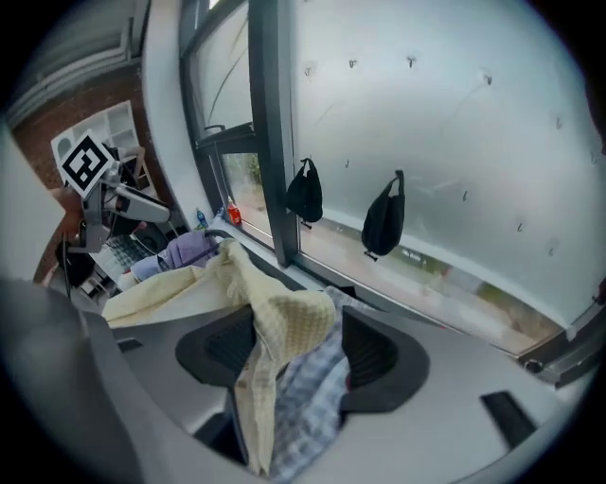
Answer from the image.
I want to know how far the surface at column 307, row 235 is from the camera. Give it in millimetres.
794mm
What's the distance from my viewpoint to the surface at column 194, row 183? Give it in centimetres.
102.3cm
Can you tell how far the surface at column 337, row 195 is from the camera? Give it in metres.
0.497m
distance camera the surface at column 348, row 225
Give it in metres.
0.540m
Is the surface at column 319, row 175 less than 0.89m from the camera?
yes
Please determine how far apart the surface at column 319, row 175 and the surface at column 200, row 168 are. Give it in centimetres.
109.5cm
